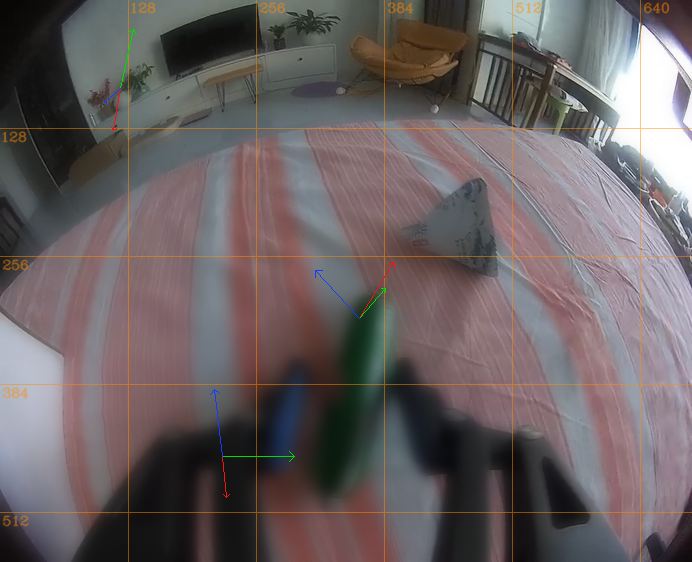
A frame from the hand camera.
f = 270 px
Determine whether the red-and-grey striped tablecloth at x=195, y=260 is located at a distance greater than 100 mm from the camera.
Yes.
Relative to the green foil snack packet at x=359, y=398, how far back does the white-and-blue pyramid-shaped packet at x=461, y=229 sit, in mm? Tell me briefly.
My estimate is 38 mm.
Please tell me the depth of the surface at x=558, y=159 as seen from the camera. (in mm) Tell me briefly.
It's about 258 mm away.
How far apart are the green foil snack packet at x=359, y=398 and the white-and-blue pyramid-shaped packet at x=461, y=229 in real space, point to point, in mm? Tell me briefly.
About 105 mm, straight-line.
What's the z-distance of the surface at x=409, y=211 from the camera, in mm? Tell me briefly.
180 mm from the camera.
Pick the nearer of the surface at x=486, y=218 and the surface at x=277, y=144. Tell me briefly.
The nearer one is the surface at x=486, y=218.
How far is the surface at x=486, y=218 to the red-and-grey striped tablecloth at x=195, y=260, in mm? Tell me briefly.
~185 mm
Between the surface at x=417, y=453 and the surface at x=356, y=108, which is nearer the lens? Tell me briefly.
The surface at x=417, y=453, by the look of it.
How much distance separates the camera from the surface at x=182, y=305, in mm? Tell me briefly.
Around 142 mm.
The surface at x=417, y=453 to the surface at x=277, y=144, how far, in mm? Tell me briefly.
It comes to 278 mm.
